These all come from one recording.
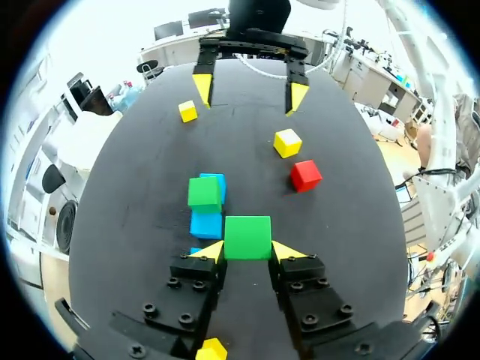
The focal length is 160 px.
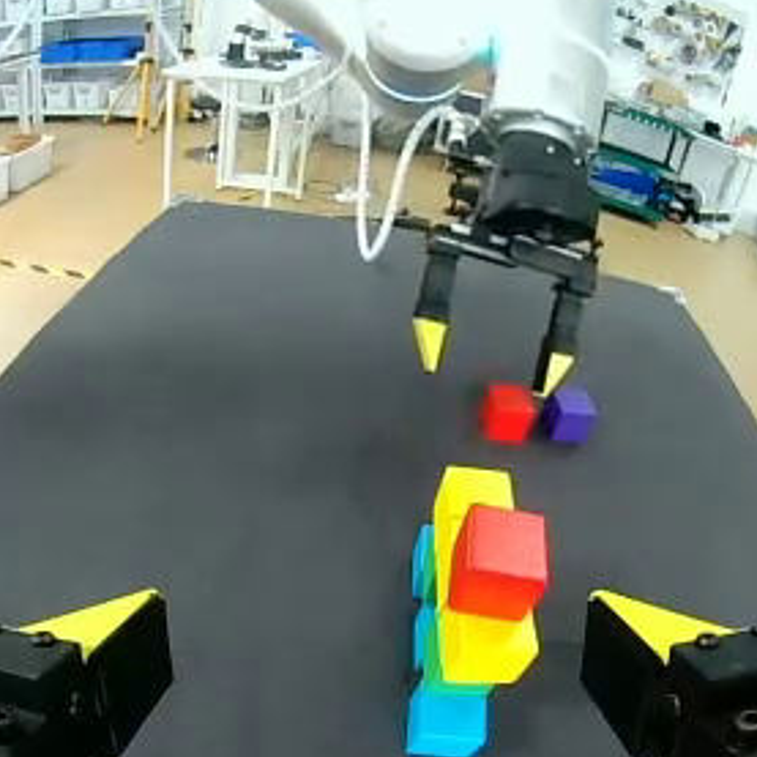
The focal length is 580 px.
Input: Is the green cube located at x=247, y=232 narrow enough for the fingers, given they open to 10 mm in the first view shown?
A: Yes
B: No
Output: B: No
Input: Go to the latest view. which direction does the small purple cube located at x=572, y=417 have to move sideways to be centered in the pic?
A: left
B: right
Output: A: left
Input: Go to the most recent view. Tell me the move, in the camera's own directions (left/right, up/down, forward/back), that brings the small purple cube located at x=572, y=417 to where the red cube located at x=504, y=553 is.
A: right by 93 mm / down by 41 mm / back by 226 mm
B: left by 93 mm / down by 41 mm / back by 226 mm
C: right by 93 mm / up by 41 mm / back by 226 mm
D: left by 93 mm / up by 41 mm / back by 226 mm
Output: B: left by 93 mm / down by 41 mm / back by 226 mm
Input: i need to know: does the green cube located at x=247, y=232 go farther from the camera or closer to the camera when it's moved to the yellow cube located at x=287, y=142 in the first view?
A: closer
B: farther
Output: B: farther
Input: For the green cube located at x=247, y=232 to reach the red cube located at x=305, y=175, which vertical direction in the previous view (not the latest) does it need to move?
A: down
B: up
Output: B: up
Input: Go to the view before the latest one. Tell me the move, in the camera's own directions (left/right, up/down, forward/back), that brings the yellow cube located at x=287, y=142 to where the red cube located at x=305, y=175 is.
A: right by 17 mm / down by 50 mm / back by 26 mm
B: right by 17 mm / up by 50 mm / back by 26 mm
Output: A: right by 17 mm / down by 50 mm / back by 26 mm
